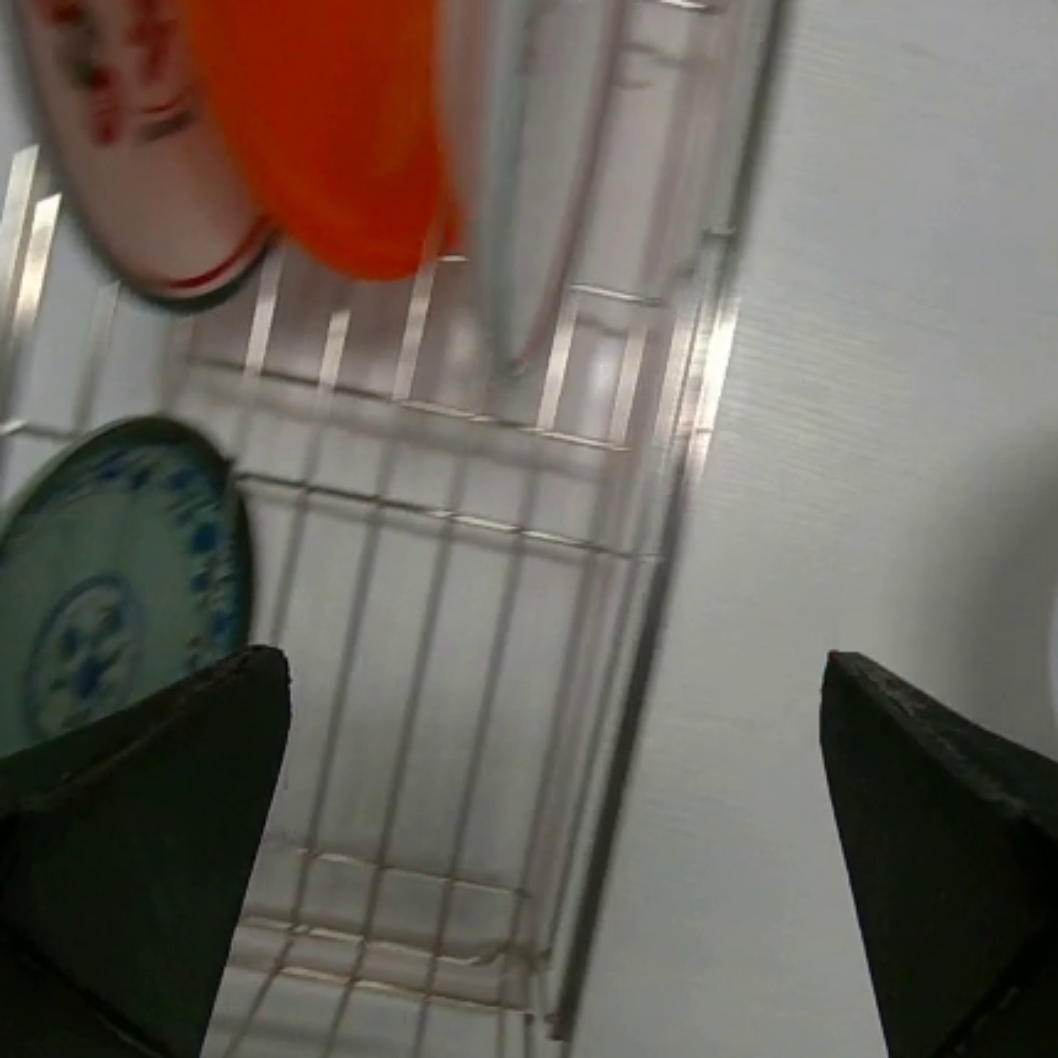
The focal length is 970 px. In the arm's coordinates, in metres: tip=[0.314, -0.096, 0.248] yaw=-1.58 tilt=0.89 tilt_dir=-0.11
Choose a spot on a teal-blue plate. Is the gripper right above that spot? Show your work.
Teal-blue plate: at (75, 618)
Spot straight below the gripper: (504, 606)
Error right in the picture ≈ -0.128 m
Error up in the picture ≈ 0.001 m
Picture right, in the arm's axes = (cos(yaw), sin(yaw)) = (cos(-1.58), sin(-1.58)) = (-0.009, -1.000)
Picture up, in the arm's axes = (-sin(yaw), cos(yaw)) = (1.000, -0.009)
Move = error right × picture right + error up × picture up = -0.128 × (-0.009, -1.000) + 0.001 × (1.000, -0.009) = (0.002, 0.128) m
New position = tip + move = (0.314, -0.096) + (0.002, 0.128) = (0.316, 0.032) m
Length of the move = √(0.002² + 0.128²) = 0.128 m
Lined up (within 0.02 m)? 0.128 ≥ 0.02, so no
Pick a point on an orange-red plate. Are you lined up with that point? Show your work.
Orange-red plate: at (321, 114)
Spot straight below the gripper: (504, 606)
Error right in the picture ≈ -0.054 m
Error up in the picture ≈ 0.144 m
Picture right, in the arm's axes = (cos(yaw), sin(yaw)) = (cos(-1.58), sin(-1.58)) = (-0.009, -1.000)
Picture up, in the arm's axes = (-sin(yaw), cos(yaw)) = (1.000, -0.009)
Move = error right × picture right + error up × picture up = -0.054 × (-0.009, -1.000) + 0.144 × (1.000, -0.009) = (0.144, 0.053) m
New position = tip + move = (0.314, -0.096) + (0.144, 0.053) = (0.458, -0.043) m
Length of the move = √(0.144² + 0.053²) = 0.153 m
Lined up (within 0.02 m)? 0.153 ≥ 0.02, so no
